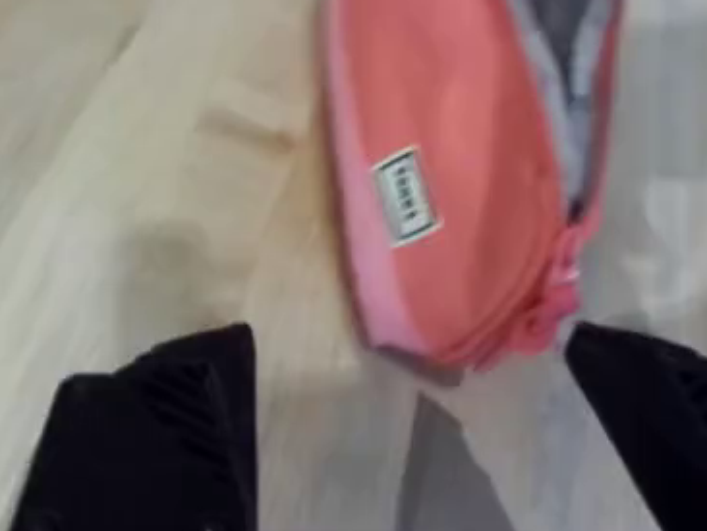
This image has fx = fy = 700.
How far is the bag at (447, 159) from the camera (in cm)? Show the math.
True size ≈ 10.6 cm
Opposite edges: (335, 159), (603, 159)
Size in the image = 603 - 335 = 268 px
Distance from the camera = focal length * true size / size in the image = 700 * 10.6 / 268 = 27.7 cm
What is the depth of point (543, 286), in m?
0.243
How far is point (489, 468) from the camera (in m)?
0.283
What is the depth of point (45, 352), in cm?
25.0
